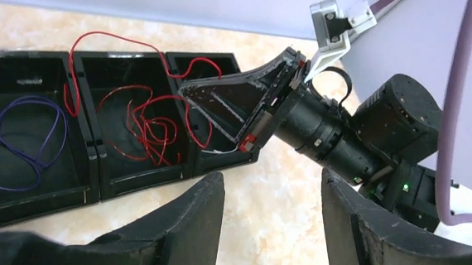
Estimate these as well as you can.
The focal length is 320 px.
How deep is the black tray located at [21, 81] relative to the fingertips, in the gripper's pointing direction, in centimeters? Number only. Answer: 21.5
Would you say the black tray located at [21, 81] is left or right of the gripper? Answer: left
